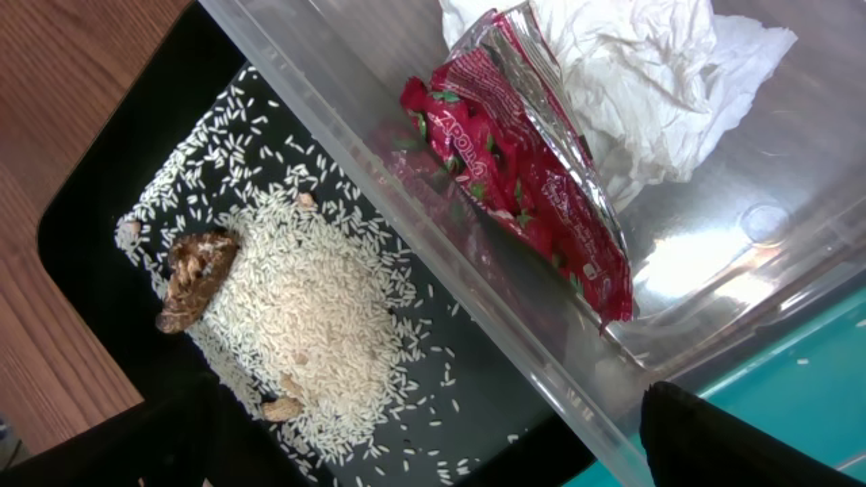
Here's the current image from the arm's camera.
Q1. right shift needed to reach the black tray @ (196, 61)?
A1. Nope.

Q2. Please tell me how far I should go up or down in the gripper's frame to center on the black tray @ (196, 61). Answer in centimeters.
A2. Up 5.8 centimeters.

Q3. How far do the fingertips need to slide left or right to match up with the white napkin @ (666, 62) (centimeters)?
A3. Right 8.7 centimeters.

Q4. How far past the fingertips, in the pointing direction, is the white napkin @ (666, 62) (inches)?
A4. 4.1 inches.

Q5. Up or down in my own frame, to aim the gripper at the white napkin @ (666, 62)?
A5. Up.

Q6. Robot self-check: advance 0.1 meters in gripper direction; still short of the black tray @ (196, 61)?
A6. Yep.

